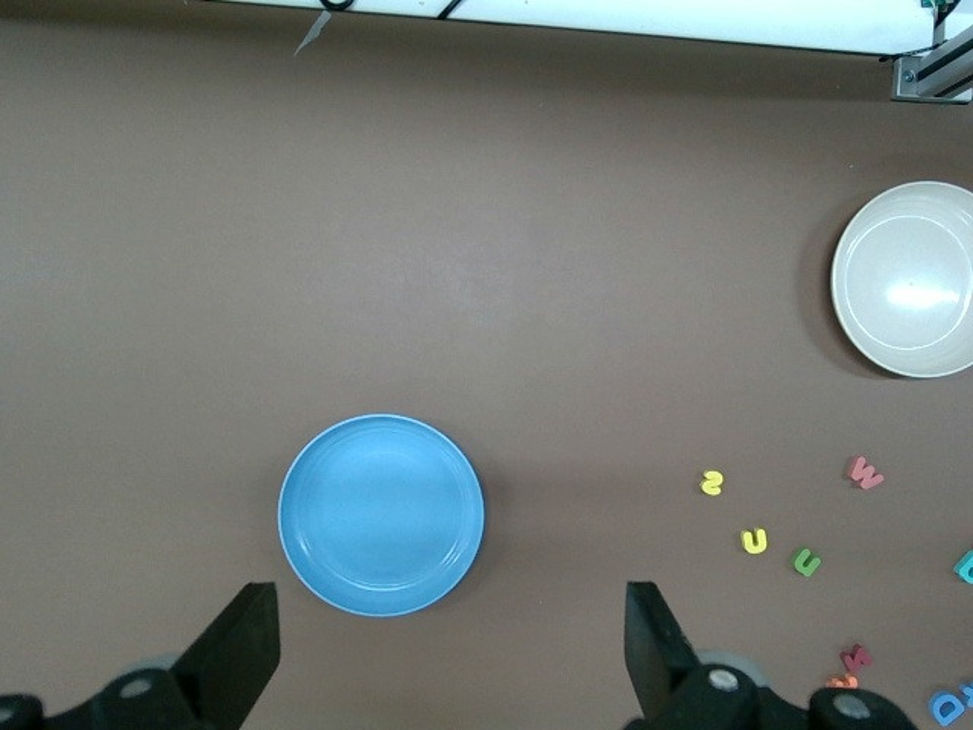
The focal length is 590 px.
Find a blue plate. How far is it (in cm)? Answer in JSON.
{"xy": [380, 513], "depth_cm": 58.8}
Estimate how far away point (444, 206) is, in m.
0.59
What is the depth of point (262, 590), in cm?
14.0
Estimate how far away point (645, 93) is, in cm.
59.5
